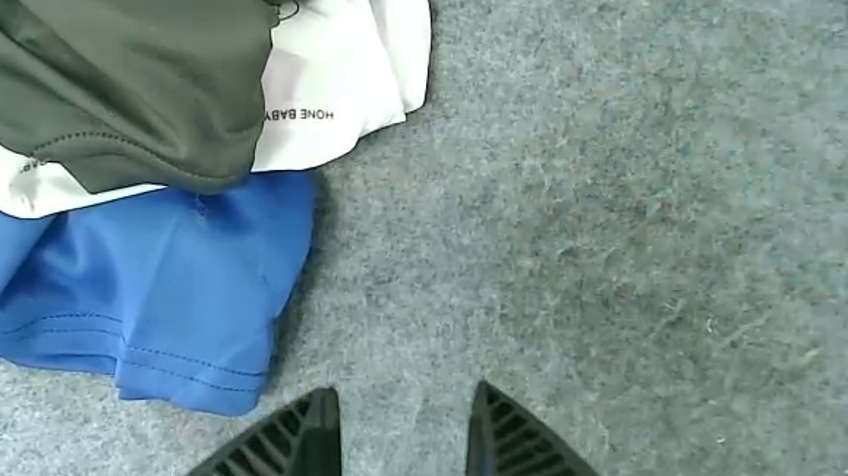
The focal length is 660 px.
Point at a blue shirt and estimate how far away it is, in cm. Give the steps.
Position in the image: (147, 299)
Edges: (128, 198), (145, 398)
Apparent size = √((145 - 128)² + (398 - 198)²) = 201 px
Physical size ≈ 7.2 cm
Depth = focal length · physical size / apparent size = 660 · 7.2 / 201 = 23.6 cm
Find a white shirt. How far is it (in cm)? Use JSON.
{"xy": [343, 79], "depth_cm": 24.8}
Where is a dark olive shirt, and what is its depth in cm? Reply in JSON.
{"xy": [87, 51], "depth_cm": 20.0}
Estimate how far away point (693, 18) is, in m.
0.27
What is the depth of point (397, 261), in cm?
27.0
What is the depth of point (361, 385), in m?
0.27
